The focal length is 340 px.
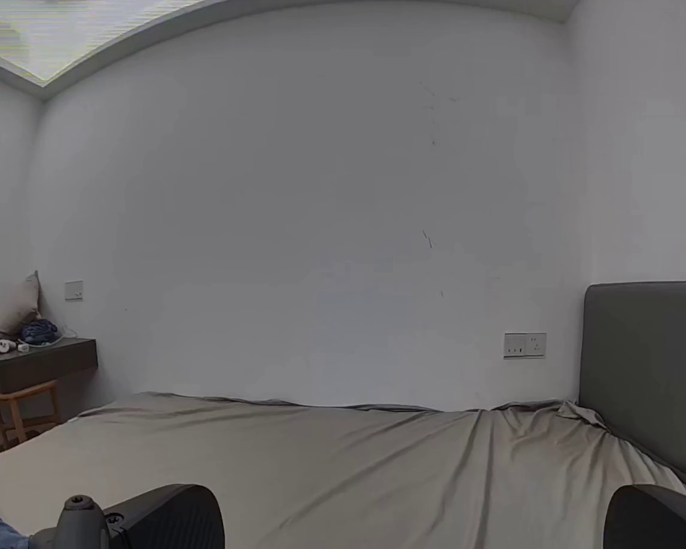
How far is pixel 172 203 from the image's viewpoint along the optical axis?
1429mm

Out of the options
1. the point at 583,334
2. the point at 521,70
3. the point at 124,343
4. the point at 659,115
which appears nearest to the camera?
the point at 659,115

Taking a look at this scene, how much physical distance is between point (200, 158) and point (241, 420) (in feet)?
3.612

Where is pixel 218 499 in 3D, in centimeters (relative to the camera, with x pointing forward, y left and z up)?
(61.3, 29.9, -47.1)

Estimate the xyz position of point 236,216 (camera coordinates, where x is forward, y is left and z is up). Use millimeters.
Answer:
(1370, 440, 245)

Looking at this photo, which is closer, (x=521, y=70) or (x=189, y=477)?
(x=189, y=477)

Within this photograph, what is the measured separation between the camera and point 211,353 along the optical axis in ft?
4.475

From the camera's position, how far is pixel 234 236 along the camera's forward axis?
1.367m

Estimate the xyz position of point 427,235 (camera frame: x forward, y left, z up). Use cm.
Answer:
(124.1, -30.9, 14.8)

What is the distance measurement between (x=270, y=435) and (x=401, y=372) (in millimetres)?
540

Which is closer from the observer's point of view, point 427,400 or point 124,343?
point 427,400

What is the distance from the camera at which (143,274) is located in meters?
1.439

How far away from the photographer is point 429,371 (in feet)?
3.983

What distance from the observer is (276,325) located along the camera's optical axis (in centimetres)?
132.0

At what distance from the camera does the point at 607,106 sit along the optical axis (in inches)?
38.11

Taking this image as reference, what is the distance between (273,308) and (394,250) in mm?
514

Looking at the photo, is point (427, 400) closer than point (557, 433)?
No

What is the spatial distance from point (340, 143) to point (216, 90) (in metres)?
0.700

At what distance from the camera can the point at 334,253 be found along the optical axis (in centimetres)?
129.5

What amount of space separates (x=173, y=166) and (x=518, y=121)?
1500 millimetres

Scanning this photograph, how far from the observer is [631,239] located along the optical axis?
88.2 cm

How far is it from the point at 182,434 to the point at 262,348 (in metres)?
0.470

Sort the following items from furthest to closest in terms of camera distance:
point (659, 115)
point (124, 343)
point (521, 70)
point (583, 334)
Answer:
point (124, 343) → point (521, 70) → point (583, 334) → point (659, 115)
